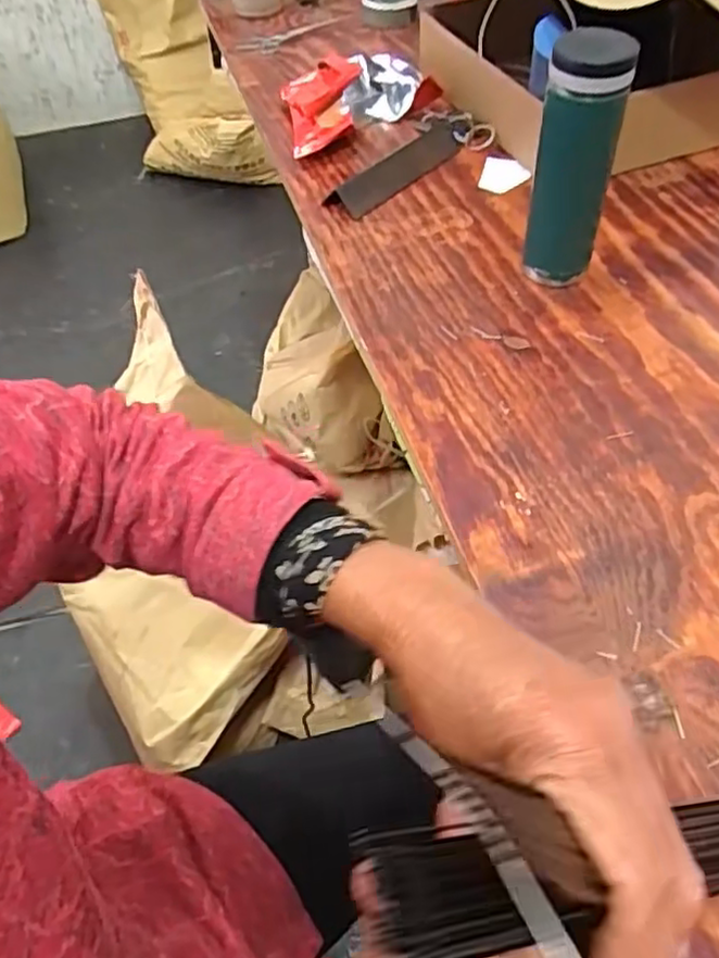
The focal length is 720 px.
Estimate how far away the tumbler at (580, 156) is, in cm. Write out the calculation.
Opposite edges: (602, 28), (545, 283)
Physical size ≈ 21.0 cm
Size in pixels = √((602 - 545)² + (283 - 28)²) = 261 px
Depth = focal length × physical size / size in pixels = 720 × 21.0 / 261 = 57.9 cm
